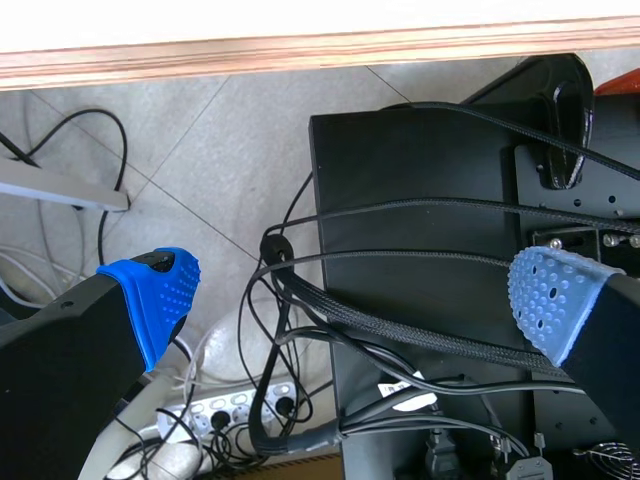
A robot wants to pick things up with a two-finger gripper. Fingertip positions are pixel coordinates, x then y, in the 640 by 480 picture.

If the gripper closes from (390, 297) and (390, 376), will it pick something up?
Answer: No

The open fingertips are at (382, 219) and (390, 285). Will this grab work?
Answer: Yes

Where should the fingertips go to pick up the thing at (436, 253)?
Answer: [[387, 232], [388, 270]]

